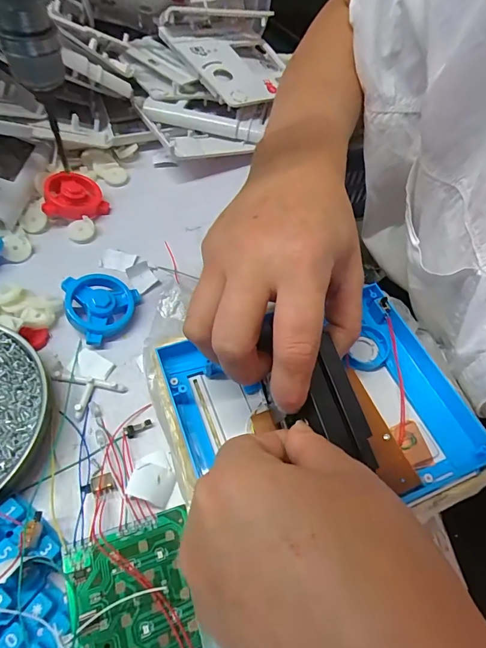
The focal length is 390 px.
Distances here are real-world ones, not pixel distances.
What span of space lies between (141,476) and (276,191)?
0.177m

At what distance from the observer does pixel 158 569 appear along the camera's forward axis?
0.210 metres

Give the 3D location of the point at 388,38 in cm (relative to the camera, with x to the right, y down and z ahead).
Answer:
(10.2, -19.9, 27.3)

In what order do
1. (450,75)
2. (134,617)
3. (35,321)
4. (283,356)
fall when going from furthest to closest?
(35,321), (450,75), (134,617), (283,356)

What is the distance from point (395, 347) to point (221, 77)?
33.9cm

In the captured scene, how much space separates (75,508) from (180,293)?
0.157 metres

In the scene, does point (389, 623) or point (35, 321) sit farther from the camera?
point (35, 321)

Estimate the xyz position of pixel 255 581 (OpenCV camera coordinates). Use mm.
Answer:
(4, 73, 111)

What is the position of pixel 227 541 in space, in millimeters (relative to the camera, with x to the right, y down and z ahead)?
(-5, 66, 119)

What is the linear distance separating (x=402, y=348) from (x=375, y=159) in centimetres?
15.6

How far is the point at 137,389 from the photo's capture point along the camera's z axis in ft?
0.899

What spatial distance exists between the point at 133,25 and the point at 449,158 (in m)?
0.499

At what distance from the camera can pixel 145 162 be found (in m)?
0.414

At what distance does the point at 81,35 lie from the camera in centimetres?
38.4

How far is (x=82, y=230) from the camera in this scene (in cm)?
34.7

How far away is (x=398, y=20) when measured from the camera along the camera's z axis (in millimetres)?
267

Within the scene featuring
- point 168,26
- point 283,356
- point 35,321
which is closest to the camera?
point 283,356

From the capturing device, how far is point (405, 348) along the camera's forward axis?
0.867 feet

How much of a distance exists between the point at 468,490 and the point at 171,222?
0.310 m

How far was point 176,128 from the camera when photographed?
419 millimetres

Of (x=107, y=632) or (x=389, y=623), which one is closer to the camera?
(x=389, y=623)

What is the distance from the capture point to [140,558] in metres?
0.211

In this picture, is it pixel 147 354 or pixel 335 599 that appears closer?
pixel 335 599
